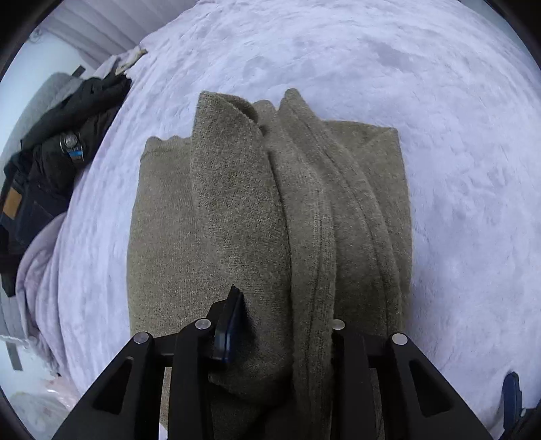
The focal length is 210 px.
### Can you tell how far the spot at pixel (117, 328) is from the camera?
204 mm or so.

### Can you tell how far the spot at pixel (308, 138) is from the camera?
137 mm or so.

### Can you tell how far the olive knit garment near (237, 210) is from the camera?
115 mm or so.

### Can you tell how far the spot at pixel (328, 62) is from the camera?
156 mm or so.

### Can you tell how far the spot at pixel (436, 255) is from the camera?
104 mm or so.

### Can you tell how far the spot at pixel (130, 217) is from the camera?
225 mm or so.

